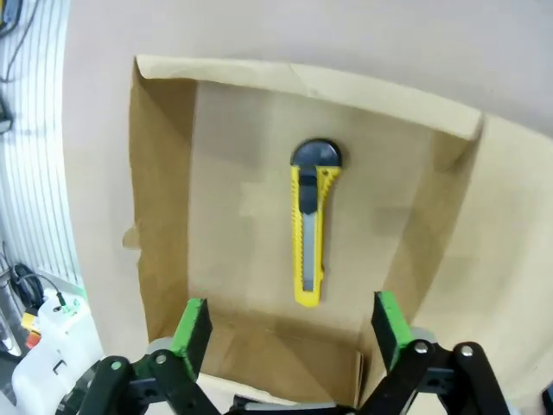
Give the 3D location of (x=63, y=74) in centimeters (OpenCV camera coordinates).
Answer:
(-22.2, -14.5, 24.8)

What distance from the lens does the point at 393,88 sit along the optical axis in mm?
124

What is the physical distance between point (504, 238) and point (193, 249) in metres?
0.247

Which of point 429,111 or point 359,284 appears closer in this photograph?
point 429,111

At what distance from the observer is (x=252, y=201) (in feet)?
0.825

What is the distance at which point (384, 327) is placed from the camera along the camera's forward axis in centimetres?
11.9

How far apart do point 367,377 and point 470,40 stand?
27.7 centimetres

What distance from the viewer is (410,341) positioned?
0.329 feet

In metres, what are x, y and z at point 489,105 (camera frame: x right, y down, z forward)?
(0.157, -0.080, 0.184)

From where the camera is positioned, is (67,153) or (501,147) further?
(67,153)

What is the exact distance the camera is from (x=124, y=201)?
0.282 metres

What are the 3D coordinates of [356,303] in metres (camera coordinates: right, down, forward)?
(0.070, 0.080, 0.265)

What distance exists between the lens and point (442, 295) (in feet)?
0.500

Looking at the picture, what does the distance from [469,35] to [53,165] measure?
2.043ft

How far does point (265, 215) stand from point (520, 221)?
0.185 meters

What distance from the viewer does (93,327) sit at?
0.534 metres

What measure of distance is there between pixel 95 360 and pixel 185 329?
0.596 metres

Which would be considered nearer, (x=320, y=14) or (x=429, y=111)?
(x=429, y=111)

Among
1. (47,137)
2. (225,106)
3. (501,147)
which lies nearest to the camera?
(501,147)

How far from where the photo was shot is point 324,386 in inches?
9.36

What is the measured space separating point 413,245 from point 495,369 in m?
0.117

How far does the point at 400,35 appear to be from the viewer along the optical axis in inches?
7.21

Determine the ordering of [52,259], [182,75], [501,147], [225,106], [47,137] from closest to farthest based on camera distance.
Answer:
[501,147]
[182,75]
[225,106]
[47,137]
[52,259]
